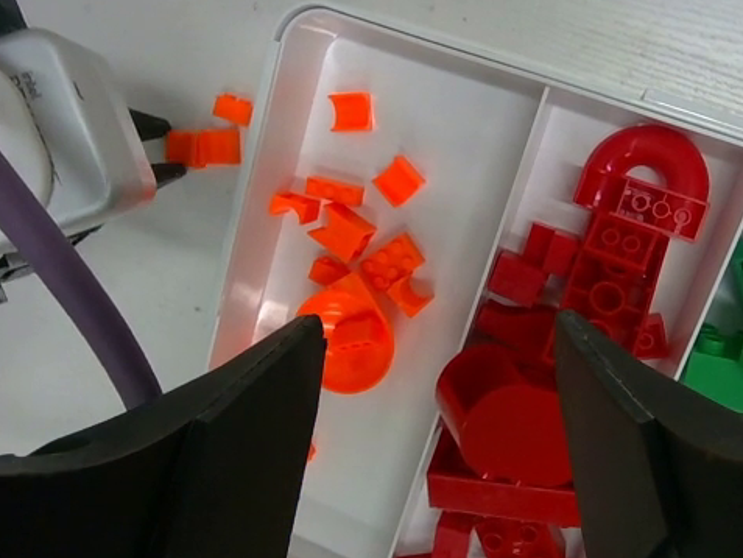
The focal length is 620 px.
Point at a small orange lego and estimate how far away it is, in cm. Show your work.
Pixel: (334, 190)
Opposite edges: (306, 183), (364, 198)
Size in pixels = √((364 - 306)² + (198 - 183)²) = 60 px
Real size ≈ 2.5 cm
Depth = focal length · real size / size in pixels = 620 · 2.5 / 60 = 25.8 cm
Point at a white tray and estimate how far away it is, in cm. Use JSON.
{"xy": [499, 139], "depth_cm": 25.7}
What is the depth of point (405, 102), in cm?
26.3
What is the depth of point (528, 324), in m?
0.25
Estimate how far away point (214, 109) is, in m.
0.28
